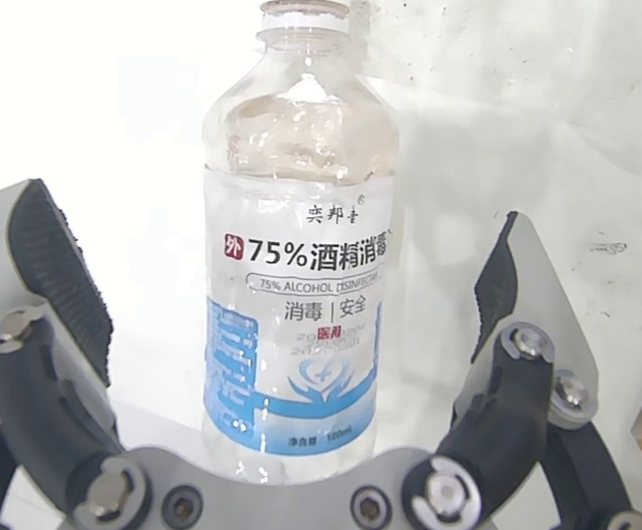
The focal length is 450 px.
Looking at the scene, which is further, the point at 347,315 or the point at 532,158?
the point at 532,158

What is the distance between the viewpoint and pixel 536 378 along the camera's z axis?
9.1 centimetres

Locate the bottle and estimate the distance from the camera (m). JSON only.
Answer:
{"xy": [300, 120], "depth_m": 0.126}

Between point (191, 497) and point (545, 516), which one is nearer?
point (191, 497)

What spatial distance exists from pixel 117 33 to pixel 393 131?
5.14 inches

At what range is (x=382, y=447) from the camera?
227 millimetres

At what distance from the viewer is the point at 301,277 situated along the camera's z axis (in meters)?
0.13

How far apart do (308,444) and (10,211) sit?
0.11 meters

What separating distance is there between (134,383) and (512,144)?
0.22 metres

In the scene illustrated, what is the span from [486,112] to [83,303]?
5.93 inches

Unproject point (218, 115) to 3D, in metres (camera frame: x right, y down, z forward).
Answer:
(-0.032, -0.047, 0.134)

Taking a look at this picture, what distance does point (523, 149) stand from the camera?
169mm

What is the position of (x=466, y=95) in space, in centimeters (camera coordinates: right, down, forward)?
(5.5, -6.4, 16.4)

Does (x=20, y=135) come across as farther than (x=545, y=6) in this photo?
Yes

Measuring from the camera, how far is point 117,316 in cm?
22.6

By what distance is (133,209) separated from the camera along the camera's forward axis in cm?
20.3

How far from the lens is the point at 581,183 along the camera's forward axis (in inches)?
6.70

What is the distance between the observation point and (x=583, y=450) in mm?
89
